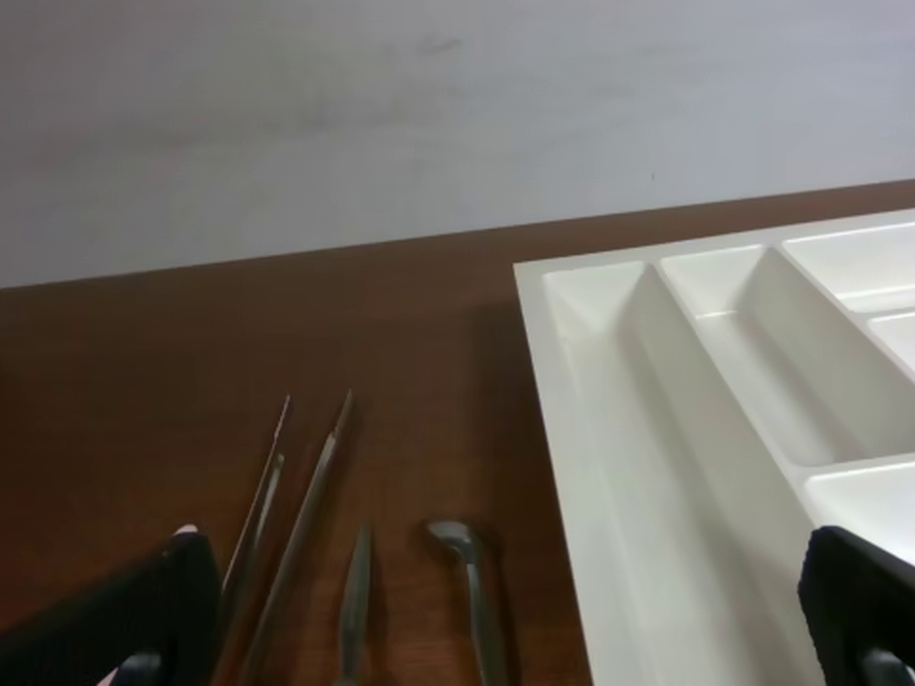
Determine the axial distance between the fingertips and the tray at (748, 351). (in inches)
11.3 in
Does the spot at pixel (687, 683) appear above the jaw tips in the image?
no
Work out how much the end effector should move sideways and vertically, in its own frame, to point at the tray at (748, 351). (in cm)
15.1 cm right; 10.8 cm down
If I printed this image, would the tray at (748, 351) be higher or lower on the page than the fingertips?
higher
